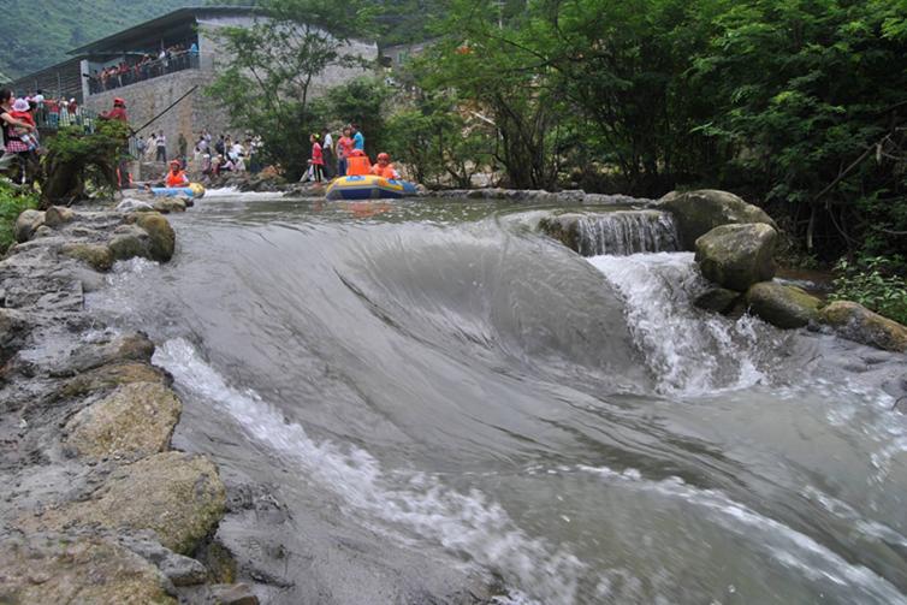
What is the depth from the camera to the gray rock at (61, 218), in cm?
707.4
